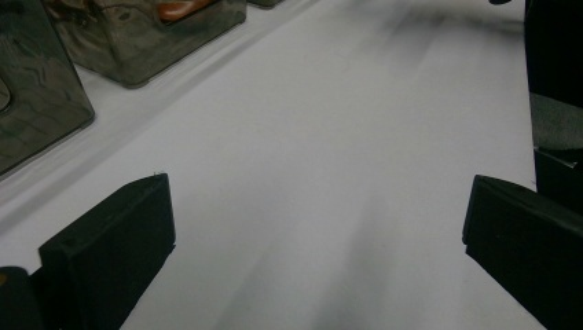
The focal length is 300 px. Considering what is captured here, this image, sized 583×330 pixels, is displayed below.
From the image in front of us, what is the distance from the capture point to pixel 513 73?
0.924ft

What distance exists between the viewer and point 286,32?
0.293 meters

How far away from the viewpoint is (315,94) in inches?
9.09

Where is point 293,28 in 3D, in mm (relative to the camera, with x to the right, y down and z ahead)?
(2, -138, 300)

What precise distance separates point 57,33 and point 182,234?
0.119 meters

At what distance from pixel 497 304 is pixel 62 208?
0.216 metres

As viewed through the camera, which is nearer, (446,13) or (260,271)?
(260,271)

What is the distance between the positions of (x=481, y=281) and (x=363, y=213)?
0.213 ft

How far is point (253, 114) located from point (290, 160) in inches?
1.89

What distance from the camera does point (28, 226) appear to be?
14.1 cm

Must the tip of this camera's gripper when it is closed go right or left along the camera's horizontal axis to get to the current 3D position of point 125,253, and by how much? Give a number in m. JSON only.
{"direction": "left", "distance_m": 0.045}

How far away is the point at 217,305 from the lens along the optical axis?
12.7 cm

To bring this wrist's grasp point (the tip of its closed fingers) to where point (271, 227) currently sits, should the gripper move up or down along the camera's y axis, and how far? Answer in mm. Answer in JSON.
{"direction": "down", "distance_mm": 25}

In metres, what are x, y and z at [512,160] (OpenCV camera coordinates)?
(0.152, -0.004, 0.204)

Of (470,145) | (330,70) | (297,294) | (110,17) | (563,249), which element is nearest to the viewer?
(563,249)

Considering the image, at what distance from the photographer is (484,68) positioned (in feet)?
0.929

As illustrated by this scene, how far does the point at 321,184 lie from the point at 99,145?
134mm

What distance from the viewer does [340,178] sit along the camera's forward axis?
17.9cm

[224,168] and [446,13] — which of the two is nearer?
[224,168]

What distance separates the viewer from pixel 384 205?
0.556ft

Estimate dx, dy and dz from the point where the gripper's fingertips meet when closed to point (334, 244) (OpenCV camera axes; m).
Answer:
(0.012, 0.032, 0.037)

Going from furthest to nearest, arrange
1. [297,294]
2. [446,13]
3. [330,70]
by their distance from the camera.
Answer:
[446,13]
[330,70]
[297,294]

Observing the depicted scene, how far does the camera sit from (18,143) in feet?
0.503

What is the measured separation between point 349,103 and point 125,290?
7.74 inches

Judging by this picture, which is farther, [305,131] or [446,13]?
[446,13]

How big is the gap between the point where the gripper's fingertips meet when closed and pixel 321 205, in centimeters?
5.4

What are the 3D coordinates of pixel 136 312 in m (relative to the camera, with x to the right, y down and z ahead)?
(-0.064, 0.061, 0.122)
